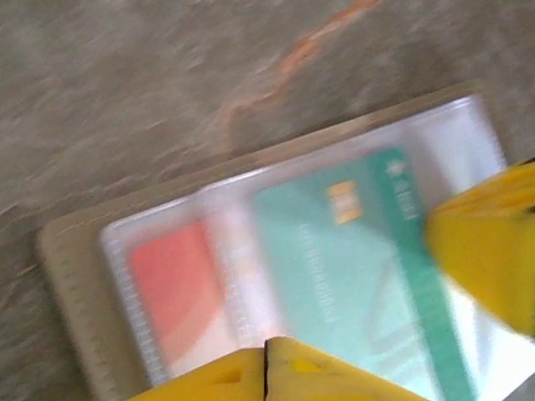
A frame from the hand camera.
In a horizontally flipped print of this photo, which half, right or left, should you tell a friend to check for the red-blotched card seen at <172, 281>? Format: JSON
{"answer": "right"}

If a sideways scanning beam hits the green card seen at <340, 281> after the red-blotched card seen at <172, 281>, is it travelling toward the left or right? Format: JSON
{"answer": "right"}

